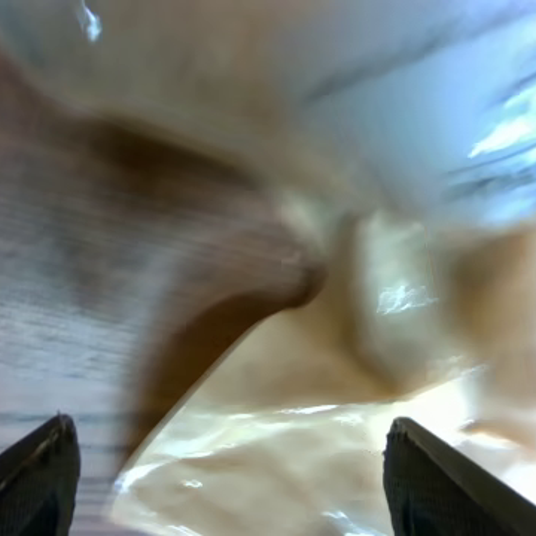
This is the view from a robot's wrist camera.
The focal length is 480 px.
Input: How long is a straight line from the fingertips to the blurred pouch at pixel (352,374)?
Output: 5.0 cm.
